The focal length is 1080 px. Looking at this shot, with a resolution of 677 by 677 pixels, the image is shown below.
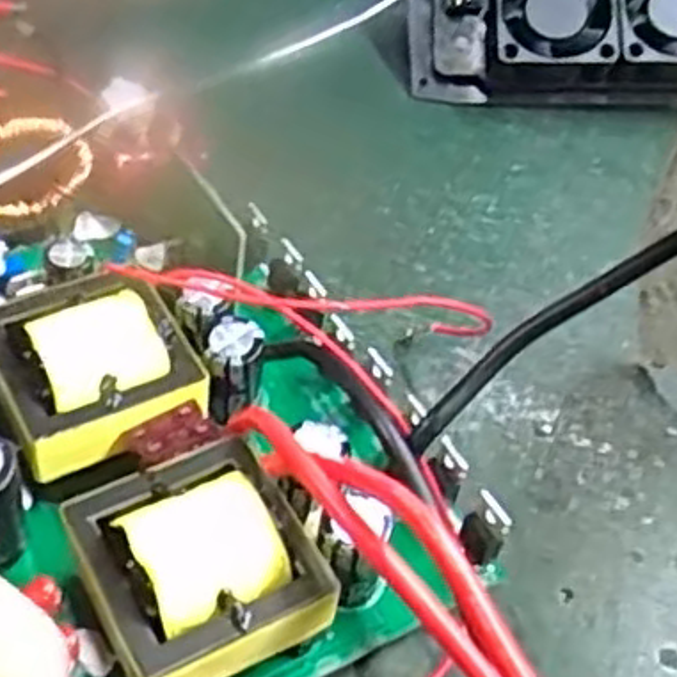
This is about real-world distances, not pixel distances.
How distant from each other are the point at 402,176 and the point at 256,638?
18.6 cm

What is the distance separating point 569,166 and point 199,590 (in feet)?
0.70

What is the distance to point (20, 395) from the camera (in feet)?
0.80

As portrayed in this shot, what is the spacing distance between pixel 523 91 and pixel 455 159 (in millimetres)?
42

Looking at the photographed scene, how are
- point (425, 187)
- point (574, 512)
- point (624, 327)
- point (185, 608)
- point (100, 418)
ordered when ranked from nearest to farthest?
point (185, 608), point (100, 418), point (574, 512), point (624, 327), point (425, 187)

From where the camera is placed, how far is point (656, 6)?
372 mm

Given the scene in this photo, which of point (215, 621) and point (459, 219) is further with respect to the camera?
point (459, 219)

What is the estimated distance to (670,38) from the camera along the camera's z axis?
37.0 cm

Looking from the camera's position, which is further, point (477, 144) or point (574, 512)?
point (477, 144)

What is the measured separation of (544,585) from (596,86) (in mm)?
189

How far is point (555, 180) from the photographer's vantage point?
36.3 centimetres

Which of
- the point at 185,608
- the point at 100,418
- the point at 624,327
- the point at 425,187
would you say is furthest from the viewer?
the point at 425,187

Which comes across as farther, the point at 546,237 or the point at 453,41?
the point at 453,41

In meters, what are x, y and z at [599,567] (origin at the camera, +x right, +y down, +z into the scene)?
(0.063, 0.056, 0.270)

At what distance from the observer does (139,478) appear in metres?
0.23

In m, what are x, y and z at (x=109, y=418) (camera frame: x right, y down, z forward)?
(-0.052, 0.018, 0.246)

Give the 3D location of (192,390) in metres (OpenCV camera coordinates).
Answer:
(-0.034, 0.012, 0.255)

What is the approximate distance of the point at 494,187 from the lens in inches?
14.10

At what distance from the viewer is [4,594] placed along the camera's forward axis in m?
0.15

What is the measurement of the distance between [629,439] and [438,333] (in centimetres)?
5.9

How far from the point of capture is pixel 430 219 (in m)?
0.35

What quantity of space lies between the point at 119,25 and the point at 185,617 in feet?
0.90

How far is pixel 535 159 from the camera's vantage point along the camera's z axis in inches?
14.54
